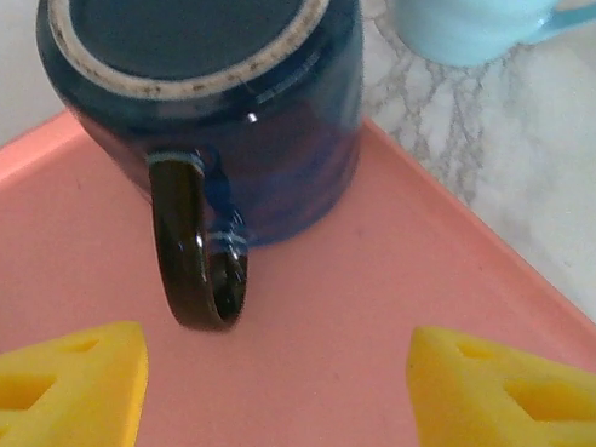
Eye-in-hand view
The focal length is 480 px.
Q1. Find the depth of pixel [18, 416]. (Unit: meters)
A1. 0.060 m.

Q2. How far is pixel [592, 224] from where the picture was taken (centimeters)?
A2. 19.1 cm.

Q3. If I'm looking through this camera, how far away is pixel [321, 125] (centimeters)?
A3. 12.4 cm.

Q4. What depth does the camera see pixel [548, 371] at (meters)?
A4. 0.075 m.

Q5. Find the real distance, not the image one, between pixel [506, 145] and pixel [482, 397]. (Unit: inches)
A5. 6.4 in.

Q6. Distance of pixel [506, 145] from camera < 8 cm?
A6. No.

